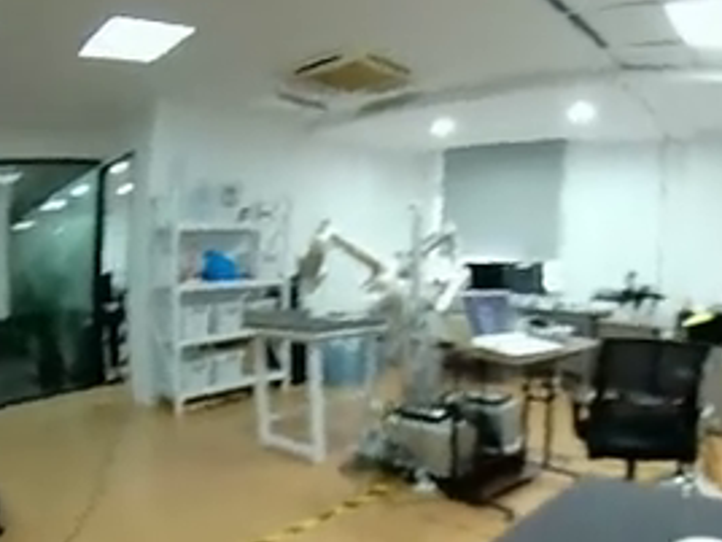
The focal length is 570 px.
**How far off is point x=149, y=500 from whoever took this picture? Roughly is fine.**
248 centimetres

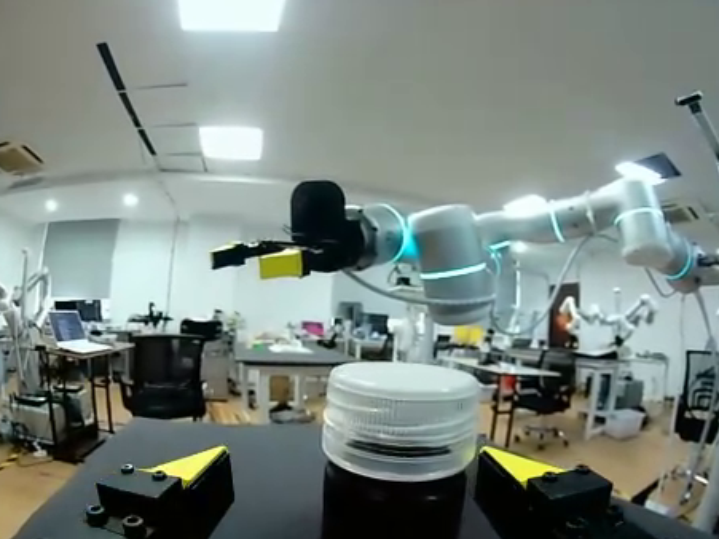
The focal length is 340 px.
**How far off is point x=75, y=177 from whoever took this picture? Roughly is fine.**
223 centimetres

